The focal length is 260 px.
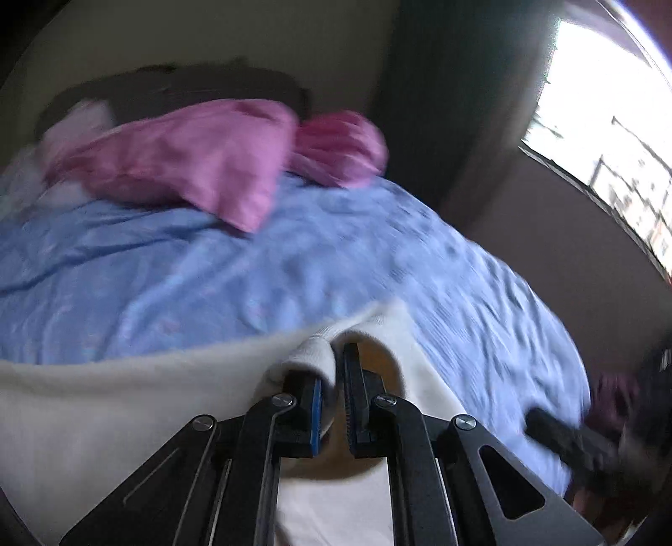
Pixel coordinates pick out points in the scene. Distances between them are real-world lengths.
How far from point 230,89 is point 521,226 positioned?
185.1 centimetres

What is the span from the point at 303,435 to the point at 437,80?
1880 millimetres

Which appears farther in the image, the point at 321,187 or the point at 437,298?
the point at 321,187

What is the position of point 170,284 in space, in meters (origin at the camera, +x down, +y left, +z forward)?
(-0.001, 0.193, 0.265)

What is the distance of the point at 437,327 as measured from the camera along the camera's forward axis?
348mm

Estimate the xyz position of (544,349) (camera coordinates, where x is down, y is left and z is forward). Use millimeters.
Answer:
(127, -420, 369)

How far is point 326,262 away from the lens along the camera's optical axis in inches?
15.07

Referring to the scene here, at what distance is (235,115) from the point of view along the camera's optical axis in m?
0.444

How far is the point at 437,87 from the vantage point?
1.188 meters

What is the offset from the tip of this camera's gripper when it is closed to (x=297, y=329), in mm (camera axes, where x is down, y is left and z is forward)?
(12, 37, 138)

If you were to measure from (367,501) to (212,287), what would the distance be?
0.282 m

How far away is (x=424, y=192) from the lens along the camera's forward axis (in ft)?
4.974

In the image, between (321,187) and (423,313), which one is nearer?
(423,313)

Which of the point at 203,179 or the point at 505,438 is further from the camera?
the point at 203,179

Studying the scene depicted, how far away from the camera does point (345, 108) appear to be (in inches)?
67.16

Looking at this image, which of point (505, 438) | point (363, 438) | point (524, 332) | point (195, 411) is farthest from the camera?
point (524, 332)

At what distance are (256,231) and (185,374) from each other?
10.05 inches

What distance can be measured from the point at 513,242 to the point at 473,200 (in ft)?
1.089

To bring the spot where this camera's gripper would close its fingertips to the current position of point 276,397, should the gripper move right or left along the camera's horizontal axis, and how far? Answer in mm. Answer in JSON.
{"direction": "left", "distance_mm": 18}

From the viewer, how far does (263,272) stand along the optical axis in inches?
13.15

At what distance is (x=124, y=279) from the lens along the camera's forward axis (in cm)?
24.2

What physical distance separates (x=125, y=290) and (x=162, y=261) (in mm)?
65

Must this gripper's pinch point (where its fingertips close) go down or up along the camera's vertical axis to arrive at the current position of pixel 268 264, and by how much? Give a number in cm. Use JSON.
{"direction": "up", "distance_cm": 6.3}

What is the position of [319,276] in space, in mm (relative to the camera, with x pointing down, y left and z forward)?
(-12, 18, 357)

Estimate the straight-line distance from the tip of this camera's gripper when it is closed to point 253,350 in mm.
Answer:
126

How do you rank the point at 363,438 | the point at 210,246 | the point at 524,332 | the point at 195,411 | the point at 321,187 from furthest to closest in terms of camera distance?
the point at 321,187
the point at 524,332
the point at 210,246
the point at 195,411
the point at 363,438

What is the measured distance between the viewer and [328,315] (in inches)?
12.27
